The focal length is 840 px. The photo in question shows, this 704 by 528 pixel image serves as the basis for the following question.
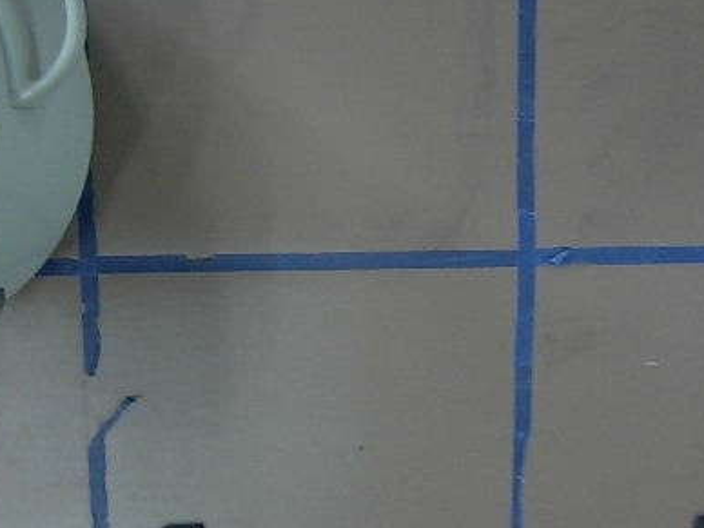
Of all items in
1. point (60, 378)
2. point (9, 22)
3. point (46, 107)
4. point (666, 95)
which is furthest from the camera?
point (60, 378)

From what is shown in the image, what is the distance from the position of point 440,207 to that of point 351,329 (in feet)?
0.280

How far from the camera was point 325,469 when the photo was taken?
0.494 m

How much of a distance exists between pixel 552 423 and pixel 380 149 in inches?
7.31

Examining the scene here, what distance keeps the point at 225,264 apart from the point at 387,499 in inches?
6.56

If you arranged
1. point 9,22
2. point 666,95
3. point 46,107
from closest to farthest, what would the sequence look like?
point 9,22, point 46,107, point 666,95

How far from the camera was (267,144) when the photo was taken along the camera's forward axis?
1.528 ft

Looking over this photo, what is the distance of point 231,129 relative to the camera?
0.465 meters

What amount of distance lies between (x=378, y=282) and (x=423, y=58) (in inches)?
4.97

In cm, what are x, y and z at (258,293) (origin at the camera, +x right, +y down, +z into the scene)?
(-5.3, 1.6, 47.9)

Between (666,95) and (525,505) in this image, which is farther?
(525,505)

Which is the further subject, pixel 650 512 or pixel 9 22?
pixel 650 512

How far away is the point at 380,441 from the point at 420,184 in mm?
151

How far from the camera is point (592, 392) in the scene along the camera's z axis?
0.481 m

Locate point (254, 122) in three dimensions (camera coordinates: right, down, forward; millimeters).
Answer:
(-53, -78, 464)

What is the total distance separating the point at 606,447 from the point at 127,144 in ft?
1.055

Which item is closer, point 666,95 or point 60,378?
point 666,95

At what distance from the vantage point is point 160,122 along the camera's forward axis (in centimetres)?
46.6

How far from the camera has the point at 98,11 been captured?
457 mm

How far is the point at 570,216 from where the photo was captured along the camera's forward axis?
466mm

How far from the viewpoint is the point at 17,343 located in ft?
1.602

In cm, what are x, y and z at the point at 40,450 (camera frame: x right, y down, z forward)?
(-18.0, 10.8, 49.8)

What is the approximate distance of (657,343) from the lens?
476 mm
